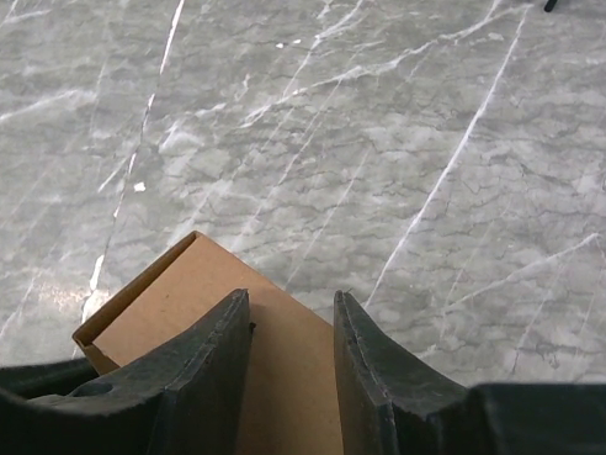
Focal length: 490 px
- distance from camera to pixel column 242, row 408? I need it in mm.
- 138mm.
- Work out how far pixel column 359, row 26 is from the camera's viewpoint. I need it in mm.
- 304mm.
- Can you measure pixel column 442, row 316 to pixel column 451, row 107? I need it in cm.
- 12.2cm.
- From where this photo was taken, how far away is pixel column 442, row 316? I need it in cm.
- 23.9cm.
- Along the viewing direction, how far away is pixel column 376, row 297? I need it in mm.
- 243mm.
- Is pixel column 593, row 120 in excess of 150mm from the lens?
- Yes.
